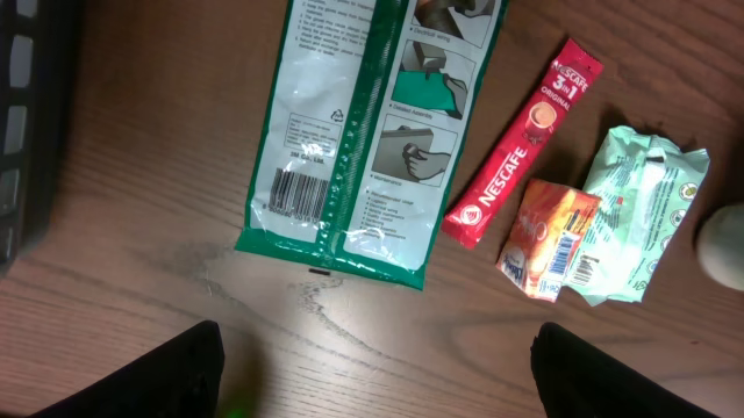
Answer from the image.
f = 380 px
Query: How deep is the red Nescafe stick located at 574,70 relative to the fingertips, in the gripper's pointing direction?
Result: Approximately 19.9cm.
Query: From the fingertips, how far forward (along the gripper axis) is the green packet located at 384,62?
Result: 18.5cm more.
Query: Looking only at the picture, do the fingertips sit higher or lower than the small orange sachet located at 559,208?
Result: The fingertips are lower in the picture.
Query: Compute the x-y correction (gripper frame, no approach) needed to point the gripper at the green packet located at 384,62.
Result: The in-plane displacement from the gripper axis to the green packet located at 384,62 amounts to 0.6cm to the right and 5.1cm up.
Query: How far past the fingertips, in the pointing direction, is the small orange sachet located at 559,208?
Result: Roughly 13.9cm.
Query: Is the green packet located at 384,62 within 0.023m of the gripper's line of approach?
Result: no
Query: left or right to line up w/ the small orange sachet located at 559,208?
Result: Right.
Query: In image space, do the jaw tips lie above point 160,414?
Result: Yes.
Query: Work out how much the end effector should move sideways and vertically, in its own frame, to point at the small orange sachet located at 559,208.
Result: The gripper should go 11.4cm to the right and 2.9cm down.
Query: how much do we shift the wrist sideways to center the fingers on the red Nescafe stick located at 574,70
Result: Probably 13.5cm to the right.
